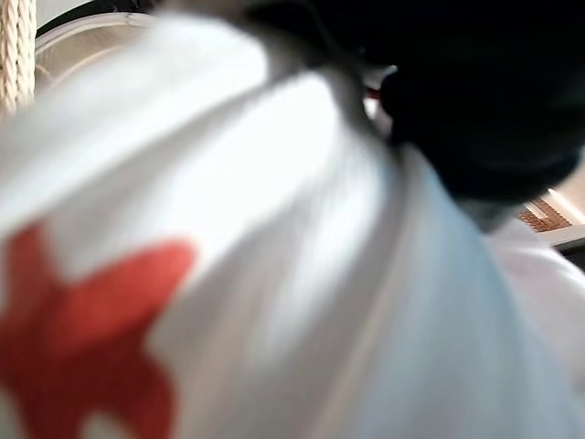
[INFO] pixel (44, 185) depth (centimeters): 7.9
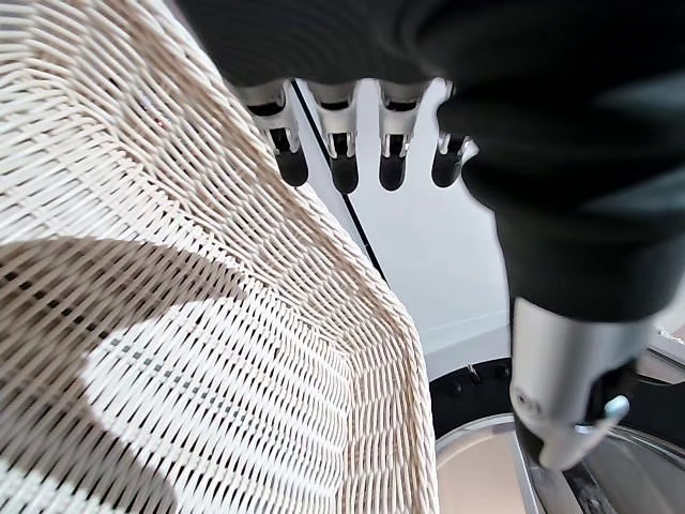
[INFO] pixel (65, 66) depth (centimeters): 16.0
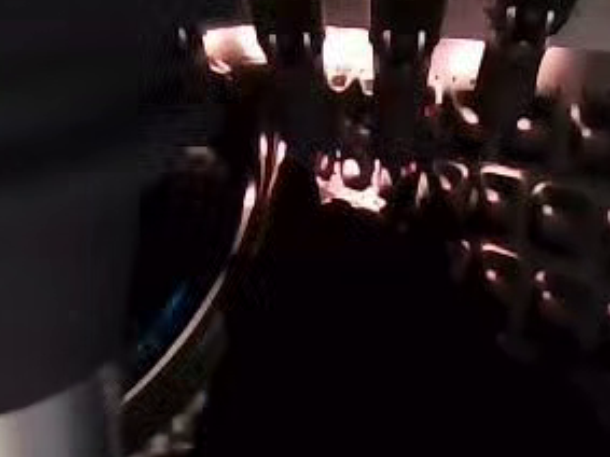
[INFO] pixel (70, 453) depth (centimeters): 7.5
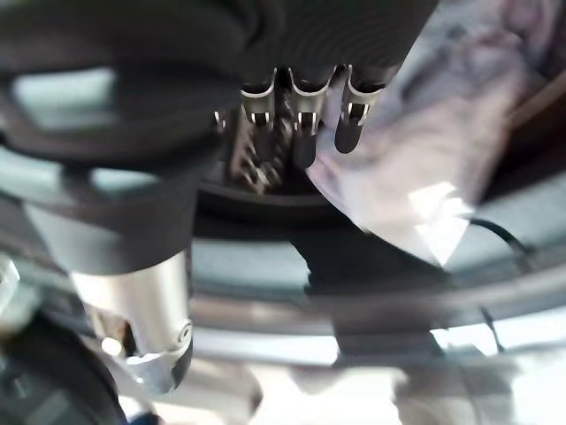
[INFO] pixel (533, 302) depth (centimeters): 16.3
